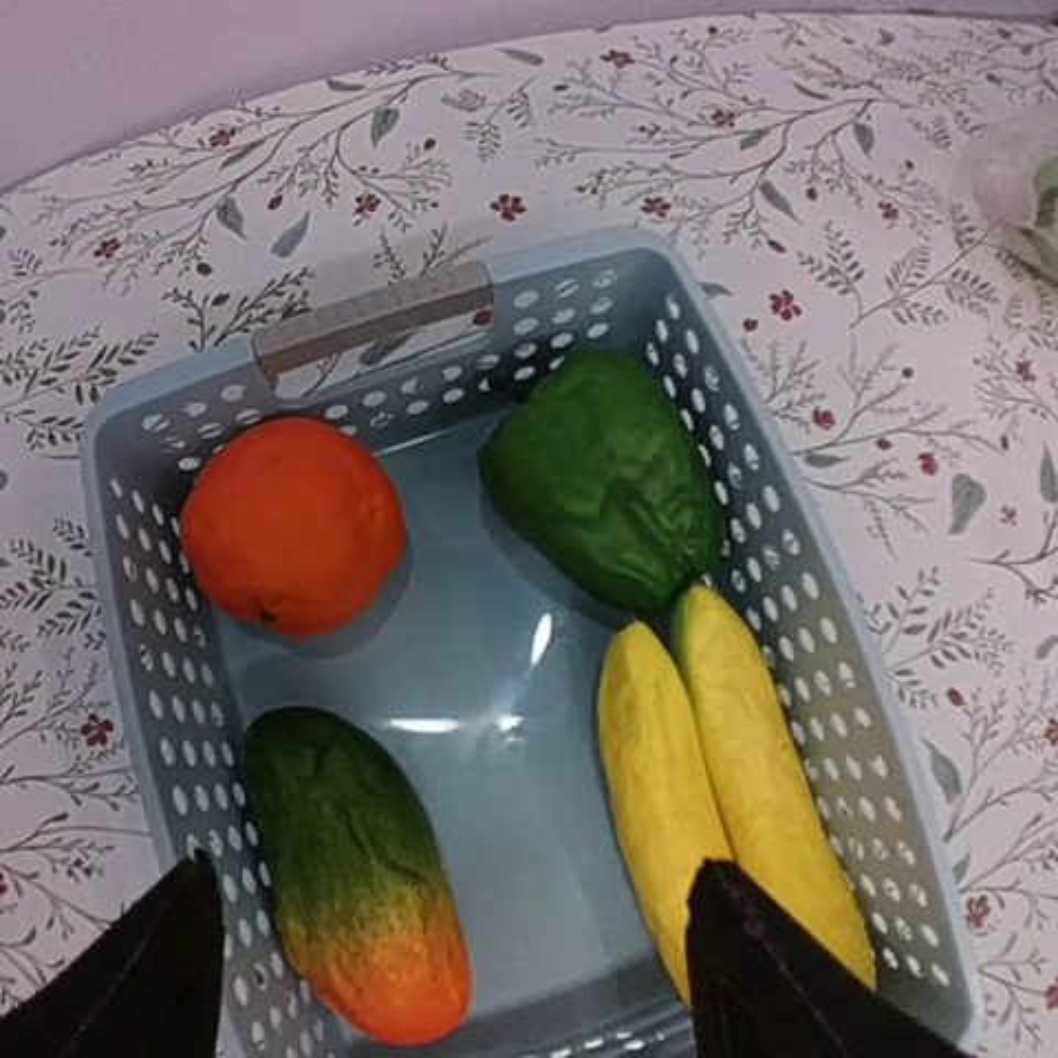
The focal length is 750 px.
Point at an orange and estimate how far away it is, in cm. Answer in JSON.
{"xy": [294, 519], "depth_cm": 22.8}
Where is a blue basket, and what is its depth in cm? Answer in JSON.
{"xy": [470, 666], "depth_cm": 27.7}
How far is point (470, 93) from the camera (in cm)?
37.9
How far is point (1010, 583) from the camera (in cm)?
27.4
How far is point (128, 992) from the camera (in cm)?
6.3
